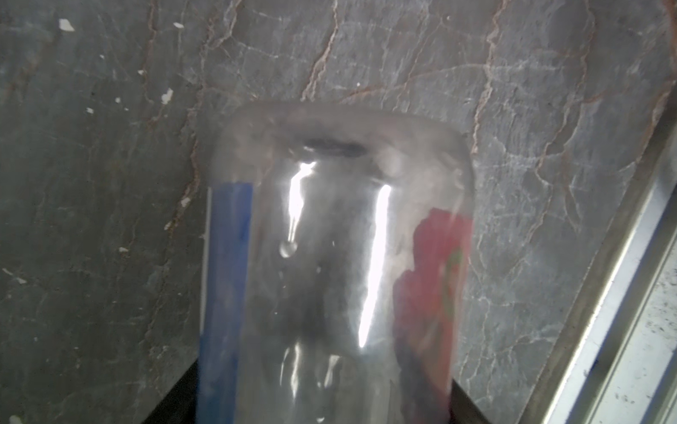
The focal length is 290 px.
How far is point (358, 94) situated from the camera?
116mm

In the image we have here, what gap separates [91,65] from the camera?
104 millimetres

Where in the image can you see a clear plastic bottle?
(331, 242)

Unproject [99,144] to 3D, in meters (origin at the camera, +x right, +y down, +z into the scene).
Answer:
(-0.097, -0.026, 0.107)

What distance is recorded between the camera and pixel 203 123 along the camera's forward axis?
111 millimetres

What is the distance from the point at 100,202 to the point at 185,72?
6.1 centimetres

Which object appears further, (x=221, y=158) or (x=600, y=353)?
(x=600, y=353)

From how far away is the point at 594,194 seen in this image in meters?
0.130

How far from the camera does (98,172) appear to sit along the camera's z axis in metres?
0.108

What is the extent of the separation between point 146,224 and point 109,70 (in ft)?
0.196

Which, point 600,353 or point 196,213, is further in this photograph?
point 600,353

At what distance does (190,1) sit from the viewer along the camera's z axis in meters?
0.106

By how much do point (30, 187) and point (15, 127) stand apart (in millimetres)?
23

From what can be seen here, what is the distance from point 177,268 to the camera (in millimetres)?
115

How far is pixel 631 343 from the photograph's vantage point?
0.137 metres

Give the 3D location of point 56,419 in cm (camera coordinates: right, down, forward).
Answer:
(-11.9, 8.2, 11.6)

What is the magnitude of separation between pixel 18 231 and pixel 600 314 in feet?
0.807
